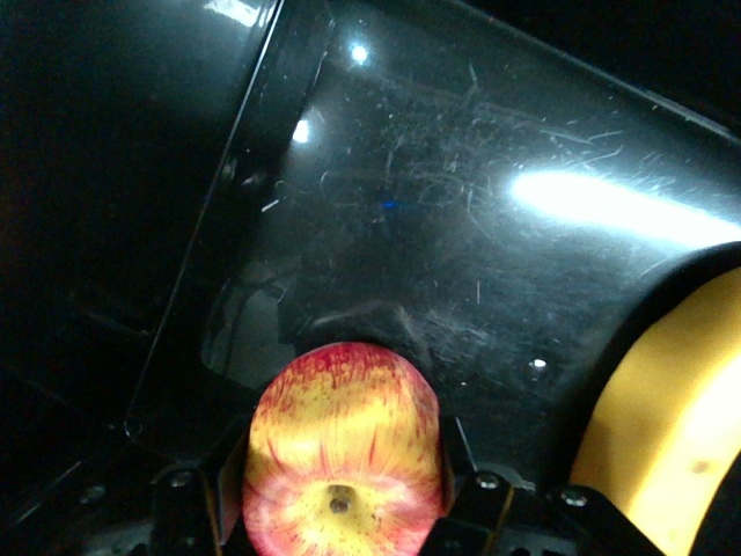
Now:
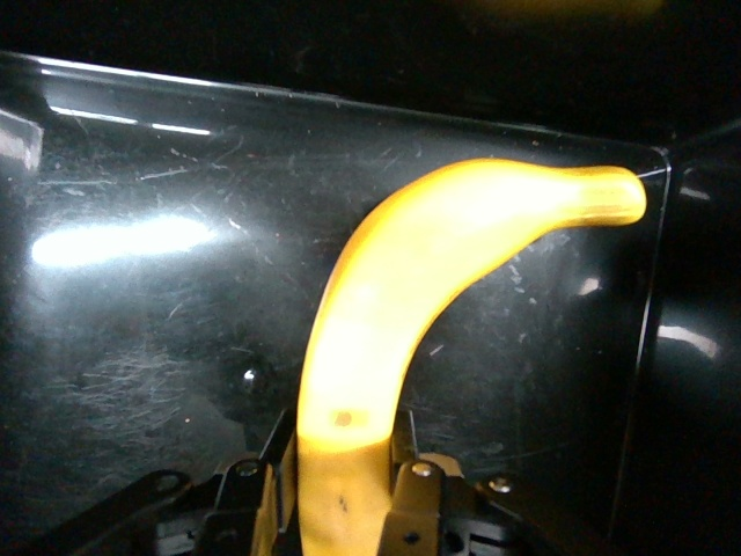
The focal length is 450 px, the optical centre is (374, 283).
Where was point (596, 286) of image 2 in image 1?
out of view
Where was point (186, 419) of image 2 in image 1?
[463, 382]
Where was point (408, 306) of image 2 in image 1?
out of view
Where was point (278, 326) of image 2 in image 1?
[578, 330]
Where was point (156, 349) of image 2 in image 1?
[462, 314]
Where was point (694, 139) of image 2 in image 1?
out of view
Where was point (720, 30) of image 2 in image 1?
out of view
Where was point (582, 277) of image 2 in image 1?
out of view
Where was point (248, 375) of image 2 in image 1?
[535, 363]
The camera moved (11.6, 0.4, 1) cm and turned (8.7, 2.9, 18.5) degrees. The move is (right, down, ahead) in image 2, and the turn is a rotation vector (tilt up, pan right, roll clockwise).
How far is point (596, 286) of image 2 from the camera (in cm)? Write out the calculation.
In image 1: out of view, so can't triangulate
Depth by eye ≈ 17.6 cm
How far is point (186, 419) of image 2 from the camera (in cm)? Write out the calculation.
In image 1: (463, 382)
Lens distortion: small
Corrected for the turn = (463, 382) rotated by (-8.7, -2.9, -18.5) degrees = (482, 423)
Disparity in x = 482 − 186 = 296 px
Pixels from centre = 482 − 374 = 108 px
Depth = (focal length × move right − pixels from centre × move ahead) / disparity = (450 × 11.6 − 108 × 1) / 296 = (5220 − 108) / 296 = 5112 / 296 = 17.3 cm
